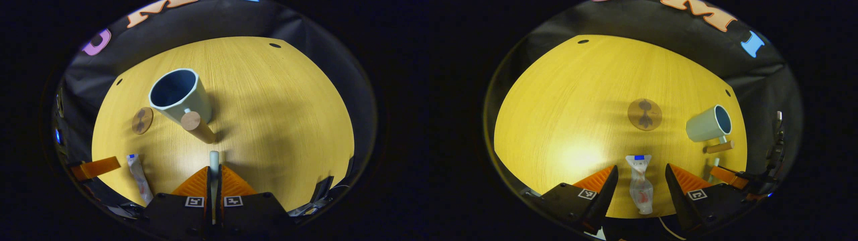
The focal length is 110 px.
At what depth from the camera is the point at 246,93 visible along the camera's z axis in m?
0.215

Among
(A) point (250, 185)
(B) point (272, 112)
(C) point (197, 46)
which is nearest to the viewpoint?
(A) point (250, 185)

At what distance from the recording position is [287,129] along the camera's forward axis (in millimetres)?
170

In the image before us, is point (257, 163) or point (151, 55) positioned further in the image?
point (151, 55)

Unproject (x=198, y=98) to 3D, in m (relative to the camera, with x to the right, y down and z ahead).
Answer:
(-0.020, -0.036, 0.134)

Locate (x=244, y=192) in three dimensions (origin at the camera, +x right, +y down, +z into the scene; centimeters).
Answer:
(2.7, 7.0, 7.5)

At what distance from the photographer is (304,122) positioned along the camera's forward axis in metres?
0.165

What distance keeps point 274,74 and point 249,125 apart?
178 millimetres

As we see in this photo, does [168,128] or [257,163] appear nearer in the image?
[257,163]

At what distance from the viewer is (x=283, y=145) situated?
0.531ft

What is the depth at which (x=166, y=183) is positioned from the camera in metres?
0.172

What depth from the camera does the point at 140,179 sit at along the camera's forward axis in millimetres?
163

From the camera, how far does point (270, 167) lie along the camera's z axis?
0.152m

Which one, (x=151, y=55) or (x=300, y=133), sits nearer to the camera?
(x=300, y=133)

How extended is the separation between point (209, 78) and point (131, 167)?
1.010 feet

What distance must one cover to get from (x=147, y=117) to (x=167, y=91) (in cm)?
12.7

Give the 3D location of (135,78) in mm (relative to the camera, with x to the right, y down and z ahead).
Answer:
(-364, -232, 351)

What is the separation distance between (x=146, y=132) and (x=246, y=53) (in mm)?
401

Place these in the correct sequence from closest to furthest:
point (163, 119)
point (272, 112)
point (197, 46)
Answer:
1. point (272, 112)
2. point (163, 119)
3. point (197, 46)

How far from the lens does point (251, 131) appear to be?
0.603 ft

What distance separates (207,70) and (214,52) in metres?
0.122

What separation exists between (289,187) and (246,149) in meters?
0.126

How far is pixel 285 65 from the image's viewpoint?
229 mm
